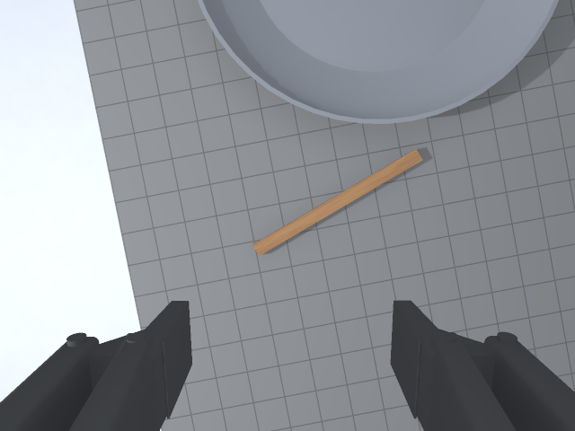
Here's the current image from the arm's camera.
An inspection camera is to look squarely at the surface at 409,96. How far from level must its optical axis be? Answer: roughly 66°
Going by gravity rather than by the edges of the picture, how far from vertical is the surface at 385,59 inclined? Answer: roughly 90°
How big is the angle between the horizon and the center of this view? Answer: roughly 89°
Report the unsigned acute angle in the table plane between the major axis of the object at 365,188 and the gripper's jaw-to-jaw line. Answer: roughly 30°
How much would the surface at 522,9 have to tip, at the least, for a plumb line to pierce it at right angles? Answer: roughly 25°
